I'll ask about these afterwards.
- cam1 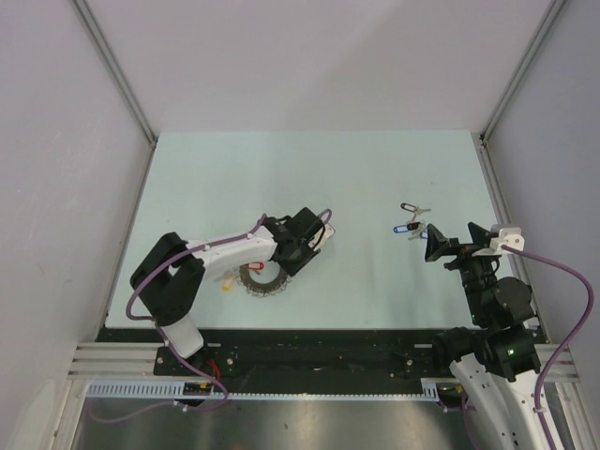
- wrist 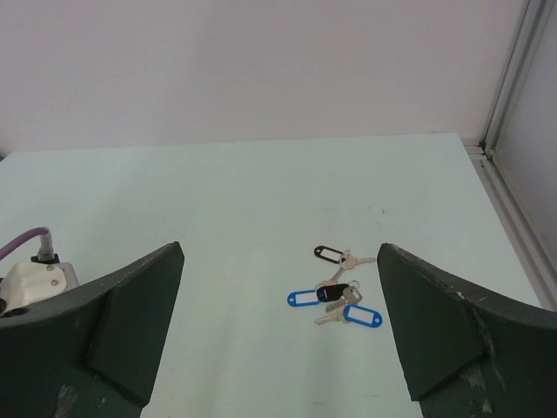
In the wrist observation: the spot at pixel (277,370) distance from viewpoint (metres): 0.396
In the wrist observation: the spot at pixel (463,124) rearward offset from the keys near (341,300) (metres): 0.242
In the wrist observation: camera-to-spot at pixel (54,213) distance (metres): 0.664
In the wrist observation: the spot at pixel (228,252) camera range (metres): 0.539
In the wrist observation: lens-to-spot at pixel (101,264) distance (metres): 0.551
